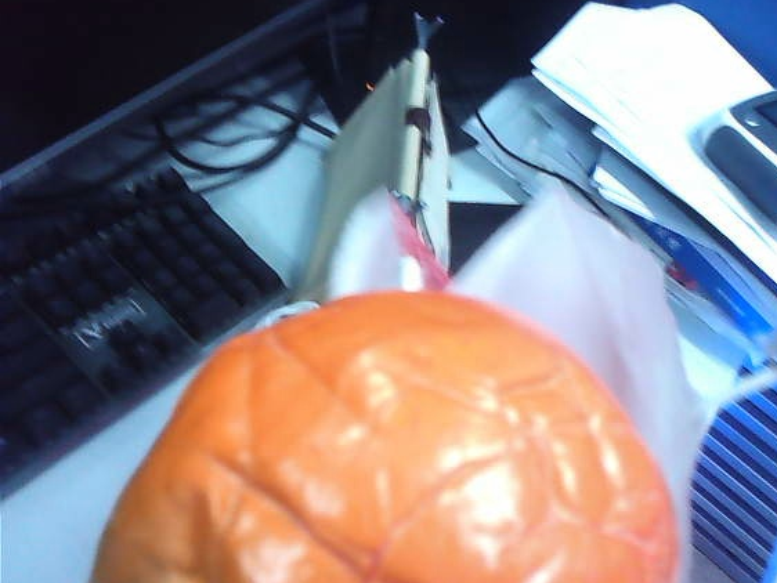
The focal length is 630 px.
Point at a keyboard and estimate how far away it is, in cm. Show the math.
Location: (120, 285)
Endpoints: (29, 232), (146, 395)
Size in pixels = sqrt((146 - 29)^2 + (395 - 232)^2) = 201 px
Actual size ≈ 14.3 cm
Depth = focal length * actual size / size in pixels = 630 * 14.3 / 201 = 44.8 cm
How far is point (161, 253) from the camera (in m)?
0.458
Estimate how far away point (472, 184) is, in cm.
65.2
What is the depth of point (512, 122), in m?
0.694
